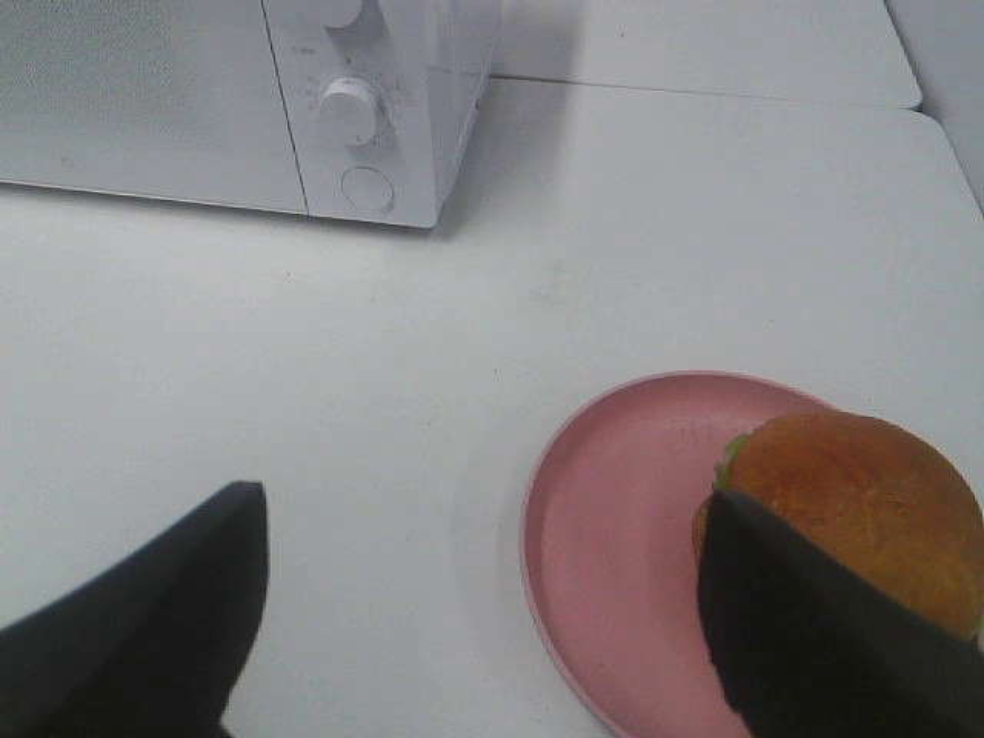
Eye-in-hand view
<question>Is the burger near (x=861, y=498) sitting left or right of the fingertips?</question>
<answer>right</answer>
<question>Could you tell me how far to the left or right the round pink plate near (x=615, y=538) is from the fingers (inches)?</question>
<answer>right by 2.6 in</answer>
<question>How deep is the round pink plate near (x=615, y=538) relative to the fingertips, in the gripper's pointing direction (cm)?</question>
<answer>approximately 21.7 cm</answer>
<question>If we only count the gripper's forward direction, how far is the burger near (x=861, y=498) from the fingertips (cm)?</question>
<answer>approximately 12.6 cm</answer>
